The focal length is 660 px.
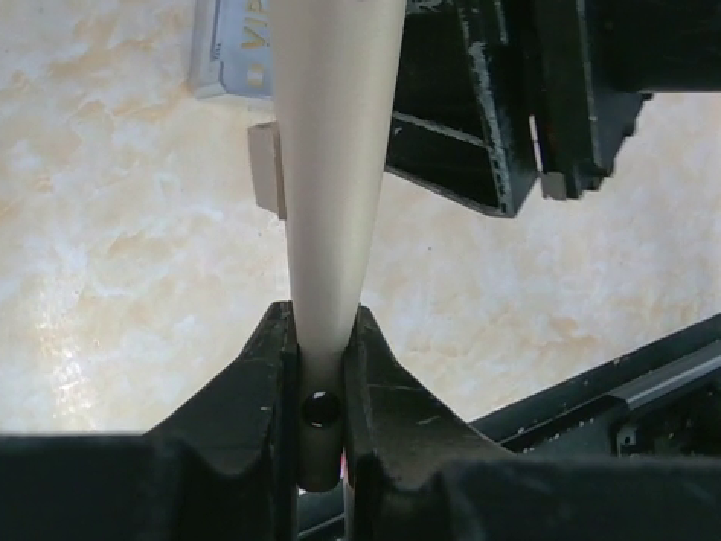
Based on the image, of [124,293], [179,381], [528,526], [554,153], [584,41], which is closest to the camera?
[528,526]

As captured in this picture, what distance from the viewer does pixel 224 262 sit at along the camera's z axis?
1.194ft

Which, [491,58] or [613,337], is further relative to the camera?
[613,337]

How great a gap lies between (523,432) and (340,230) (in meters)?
0.426

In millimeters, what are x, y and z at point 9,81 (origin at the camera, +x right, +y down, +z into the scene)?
(-166, -89, 297)

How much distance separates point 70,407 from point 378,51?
0.299m

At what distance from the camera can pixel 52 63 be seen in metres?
0.304

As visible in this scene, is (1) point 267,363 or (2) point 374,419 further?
(1) point 267,363

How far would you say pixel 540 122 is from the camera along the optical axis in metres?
0.171

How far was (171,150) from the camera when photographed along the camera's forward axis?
0.339 meters

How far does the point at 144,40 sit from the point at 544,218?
29.2 centimetres

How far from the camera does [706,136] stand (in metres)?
0.538

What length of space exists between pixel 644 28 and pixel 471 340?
328 mm

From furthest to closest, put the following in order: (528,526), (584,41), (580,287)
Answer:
(580,287) → (584,41) → (528,526)

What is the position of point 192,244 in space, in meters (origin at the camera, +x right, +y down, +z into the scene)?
(-0.092, -0.014, 0.354)

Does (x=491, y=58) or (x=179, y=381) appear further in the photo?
(x=179, y=381)

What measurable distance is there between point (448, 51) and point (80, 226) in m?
0.225

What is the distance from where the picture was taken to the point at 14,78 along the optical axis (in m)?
0.298

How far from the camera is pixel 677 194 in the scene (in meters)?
0.532

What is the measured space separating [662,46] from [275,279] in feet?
0.875

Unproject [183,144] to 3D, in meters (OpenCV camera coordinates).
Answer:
(-0.094, -0.067, 0.341)

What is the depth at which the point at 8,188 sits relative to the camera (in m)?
0.305

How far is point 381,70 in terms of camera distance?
10.6cm
